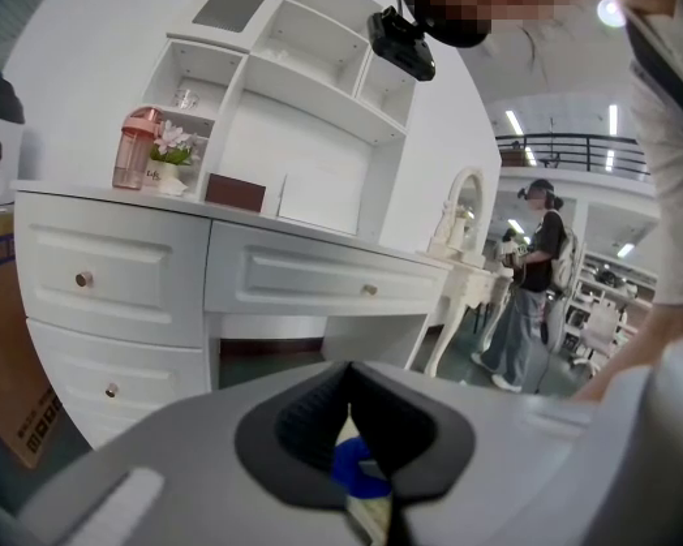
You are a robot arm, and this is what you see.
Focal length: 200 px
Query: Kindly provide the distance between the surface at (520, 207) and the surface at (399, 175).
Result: 5281 mm
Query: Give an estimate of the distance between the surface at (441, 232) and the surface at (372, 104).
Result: 1005 mm
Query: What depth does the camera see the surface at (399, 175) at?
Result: 790 mm
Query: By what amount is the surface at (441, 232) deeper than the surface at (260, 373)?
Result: 491 mm
